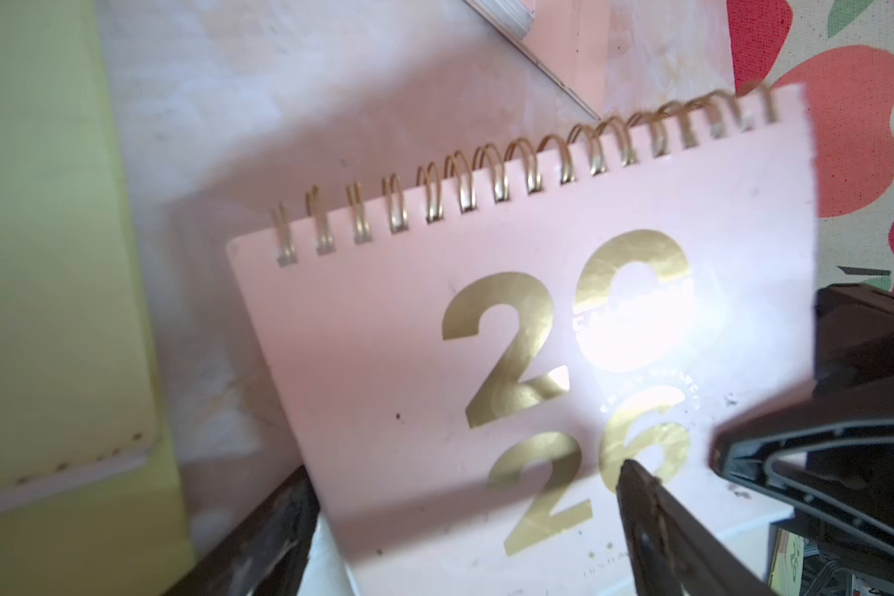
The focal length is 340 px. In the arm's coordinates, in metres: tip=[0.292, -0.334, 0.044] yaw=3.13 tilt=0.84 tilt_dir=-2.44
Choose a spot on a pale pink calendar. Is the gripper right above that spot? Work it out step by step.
Pale pink calendar: pixel (522, 323)
Where the gripper would land: (464, 477)
Offset right in the image ≈ 0.001 m
Offset up in the image ≈ 0.042 m
Image right, in the arm's axes = (cos(yaw), sin(yaw)) = (cos(3.13), sin(3.13)) = (-1.000, 0.012)
Image up, in the arm's axes = (-sin(yaw), cos(yaw)) = (-0.012, -1.000)
Move = offset right × image right + offset up × image up = 0.001 × (-1.000, 0.012) + 0.042 × (-0.012, -1.000) = (-0.002, -0.042) m
Goal = tip + move = (0.292, -0.334) + (-0.002, -0.042) = (0.290, -0.376) m
Distance to move = √((-0.002)² + (-0.042)²) = 0.042 m
Lined up (within 0.02 m)? 0.042 ≥ 0.02, so no
